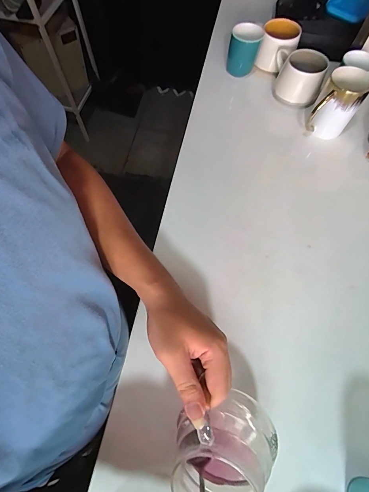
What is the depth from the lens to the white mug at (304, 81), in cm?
61.2
